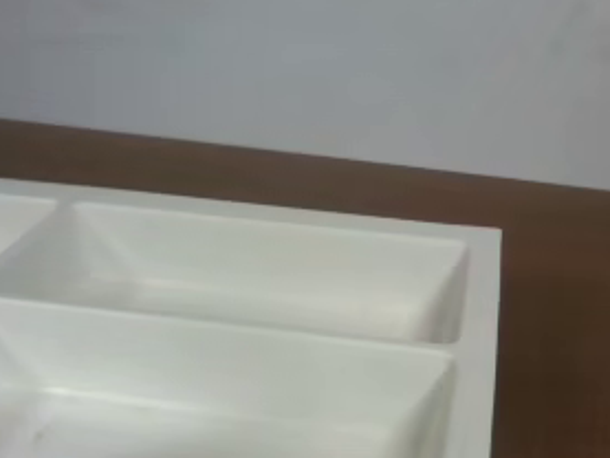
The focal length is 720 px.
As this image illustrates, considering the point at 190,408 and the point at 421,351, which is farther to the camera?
the point at 190,408

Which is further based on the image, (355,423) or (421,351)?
(355,423)

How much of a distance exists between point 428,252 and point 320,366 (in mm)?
111

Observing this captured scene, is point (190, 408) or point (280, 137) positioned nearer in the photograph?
point (190, 408)

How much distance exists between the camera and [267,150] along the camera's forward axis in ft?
2.170

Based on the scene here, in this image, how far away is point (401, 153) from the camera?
0.633 m

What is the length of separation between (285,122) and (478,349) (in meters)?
0.384

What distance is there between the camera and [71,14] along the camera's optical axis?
66.9 cm

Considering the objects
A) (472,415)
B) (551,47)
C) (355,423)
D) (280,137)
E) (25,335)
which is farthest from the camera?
(280,137)

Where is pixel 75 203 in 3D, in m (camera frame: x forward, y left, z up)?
(0.460, 0.134, 0.015)

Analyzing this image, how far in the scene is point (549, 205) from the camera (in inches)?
22.12

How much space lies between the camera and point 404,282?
421mm

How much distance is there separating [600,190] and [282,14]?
308 millimetres

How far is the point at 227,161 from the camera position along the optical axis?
640 millimetres

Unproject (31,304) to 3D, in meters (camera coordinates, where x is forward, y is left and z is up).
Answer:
(0.370, 0.127, -0.037)

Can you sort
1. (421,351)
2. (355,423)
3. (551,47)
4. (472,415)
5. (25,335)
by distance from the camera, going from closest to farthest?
(472,415), (421,351), (355,423), (25,335), (551,47)

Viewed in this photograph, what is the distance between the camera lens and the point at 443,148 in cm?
61.8

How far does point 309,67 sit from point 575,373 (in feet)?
1.179

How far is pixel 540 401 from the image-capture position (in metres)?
0.356

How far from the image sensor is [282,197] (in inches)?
22.70

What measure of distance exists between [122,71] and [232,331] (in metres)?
0.405

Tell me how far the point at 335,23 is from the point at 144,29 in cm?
17.2

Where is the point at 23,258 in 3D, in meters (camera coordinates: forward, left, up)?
(0.421, 0.149, -0.016)
